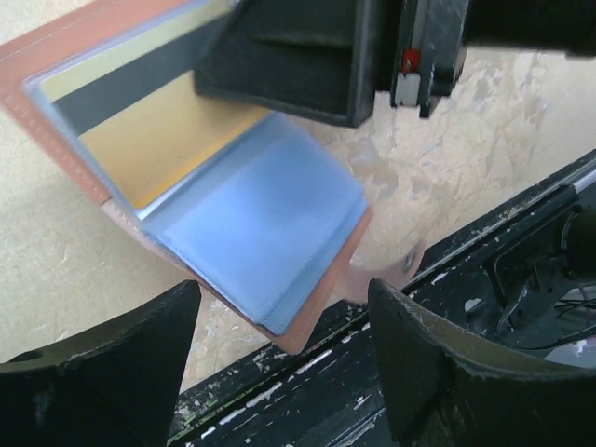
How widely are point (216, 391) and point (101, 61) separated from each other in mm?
191

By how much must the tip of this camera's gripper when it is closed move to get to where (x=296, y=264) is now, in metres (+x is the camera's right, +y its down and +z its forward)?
(0.005, -0.008, 0.014)

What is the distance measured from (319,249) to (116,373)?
0.344 ft

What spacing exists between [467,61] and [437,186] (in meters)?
0.105

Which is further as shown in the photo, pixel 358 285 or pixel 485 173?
pixel 485 173

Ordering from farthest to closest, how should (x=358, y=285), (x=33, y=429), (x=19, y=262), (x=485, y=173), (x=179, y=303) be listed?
(x=485, y=173)
(x=358, y=285)
(x=19, y=262)
(x=179, y=303)
(x=33, y=429)

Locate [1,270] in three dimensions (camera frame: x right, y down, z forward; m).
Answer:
(-0.153, 0.022, 0.182)

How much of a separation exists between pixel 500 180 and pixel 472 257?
0.238 feet

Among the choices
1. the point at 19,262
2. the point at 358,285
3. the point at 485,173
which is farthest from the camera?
the point at 485,173

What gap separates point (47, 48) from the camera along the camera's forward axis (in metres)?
0.119

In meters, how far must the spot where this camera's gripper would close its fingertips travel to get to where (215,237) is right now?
0.035

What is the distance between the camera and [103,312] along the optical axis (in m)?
0.200

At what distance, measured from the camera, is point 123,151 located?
0.135 meters

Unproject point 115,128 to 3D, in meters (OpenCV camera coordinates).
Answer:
(-0.069, -0.036, 0.132)

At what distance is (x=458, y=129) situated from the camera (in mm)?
288

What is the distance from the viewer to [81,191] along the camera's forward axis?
19.4 centimetres

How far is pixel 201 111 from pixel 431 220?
19.7 centimetres

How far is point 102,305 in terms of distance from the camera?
20.0cm

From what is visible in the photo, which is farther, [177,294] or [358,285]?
[358,285]

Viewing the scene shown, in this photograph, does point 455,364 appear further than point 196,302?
No

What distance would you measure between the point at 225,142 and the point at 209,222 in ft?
0.127

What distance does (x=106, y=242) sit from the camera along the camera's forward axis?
199mm

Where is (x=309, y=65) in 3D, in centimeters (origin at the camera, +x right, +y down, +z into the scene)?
(0.2, -5.5, 12.3)

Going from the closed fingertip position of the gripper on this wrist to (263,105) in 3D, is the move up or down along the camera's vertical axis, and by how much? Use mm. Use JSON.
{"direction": "up", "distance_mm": 71}

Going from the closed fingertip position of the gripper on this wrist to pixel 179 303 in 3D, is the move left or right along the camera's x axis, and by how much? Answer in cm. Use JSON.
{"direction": "left", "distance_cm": 3.3}

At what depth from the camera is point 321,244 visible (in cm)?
17.0

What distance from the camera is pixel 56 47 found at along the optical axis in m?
0.120
